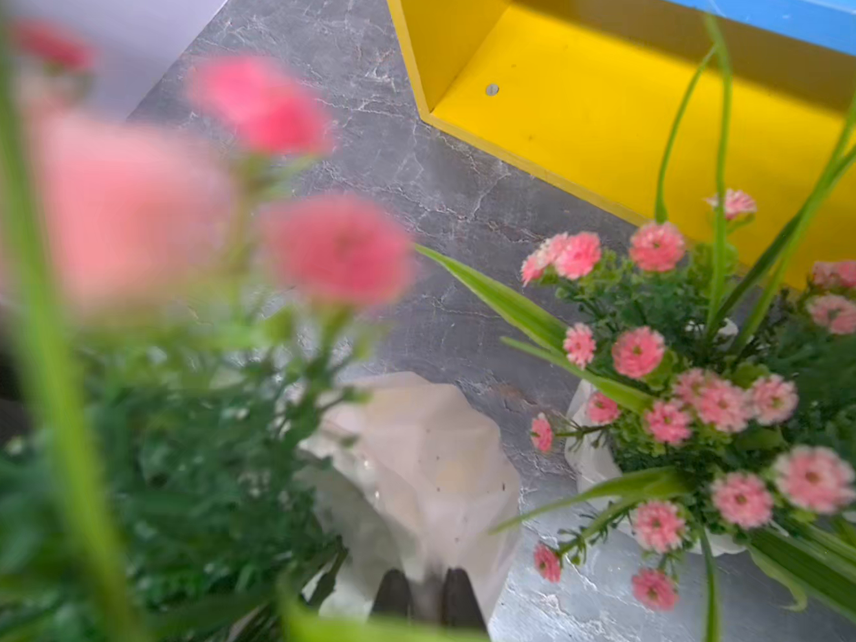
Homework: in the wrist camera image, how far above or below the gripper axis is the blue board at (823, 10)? up: 11.5 centimetres
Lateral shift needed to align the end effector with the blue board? right: 12.1 centimetres
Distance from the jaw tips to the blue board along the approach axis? 9.9 centimetres
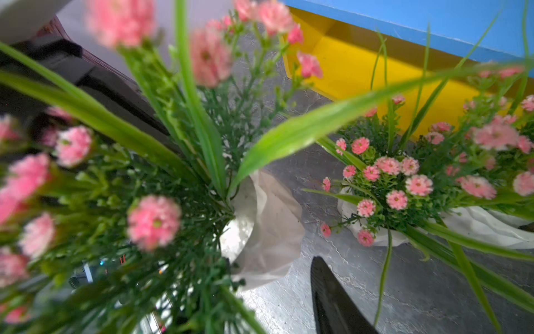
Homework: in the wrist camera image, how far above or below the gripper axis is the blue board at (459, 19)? up: 11.8 centimetres
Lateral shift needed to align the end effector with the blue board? right: 15.7 centimetres
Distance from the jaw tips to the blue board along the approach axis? 12.7 centimetres
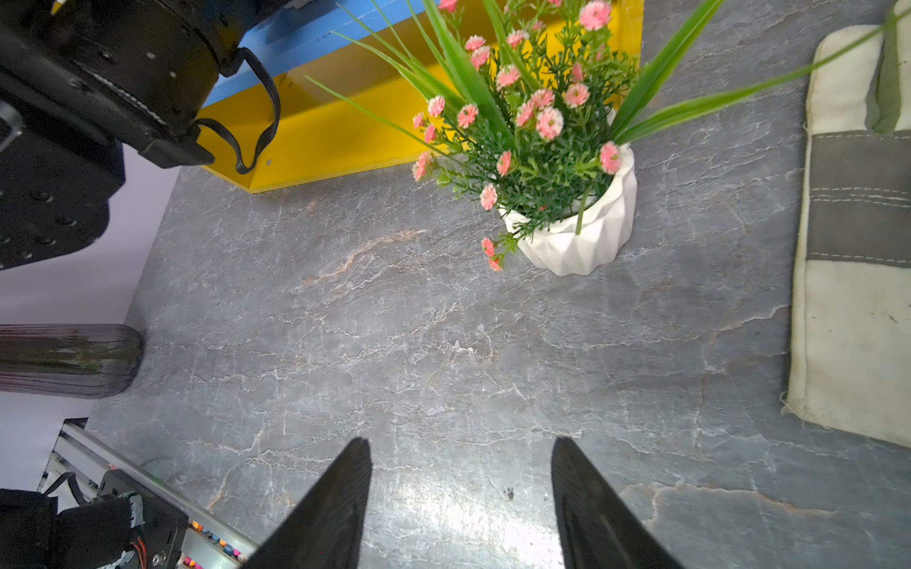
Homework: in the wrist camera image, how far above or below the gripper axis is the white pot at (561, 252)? up: 1.0 centimetres
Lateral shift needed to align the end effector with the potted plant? right: 2.8 centimetres
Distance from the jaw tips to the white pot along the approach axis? 12.6 centimetres
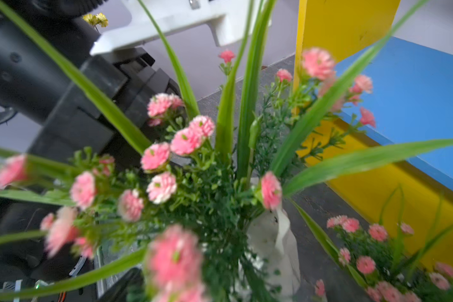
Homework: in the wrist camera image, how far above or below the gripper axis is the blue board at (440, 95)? up: 3.8 centimetres
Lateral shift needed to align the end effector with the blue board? right: 24.2 centimetres
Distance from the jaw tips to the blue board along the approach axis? 19.6 centimetres
